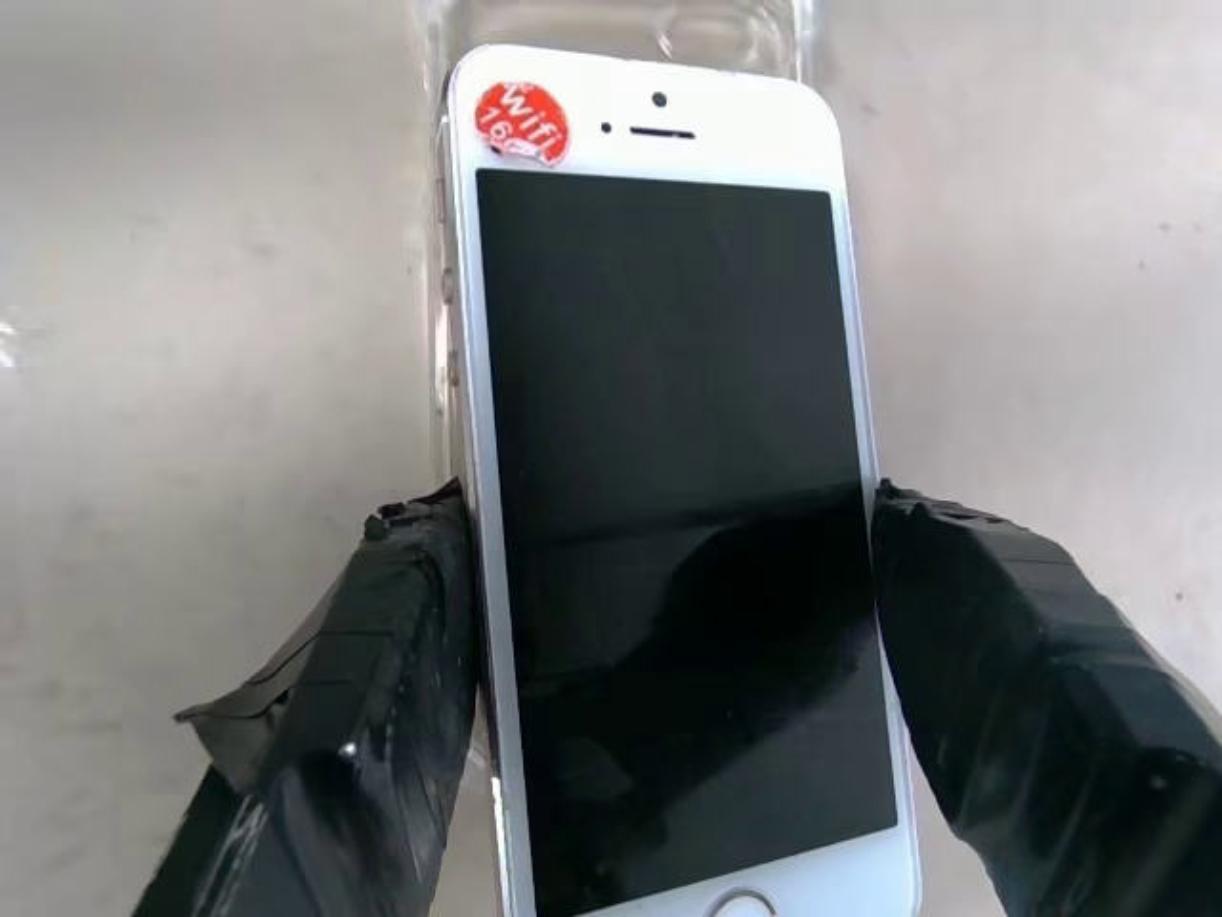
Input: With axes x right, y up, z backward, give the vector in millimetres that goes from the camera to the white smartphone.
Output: (12, -35, -90)
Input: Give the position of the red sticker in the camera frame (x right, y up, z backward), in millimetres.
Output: (-10, 42, -92)
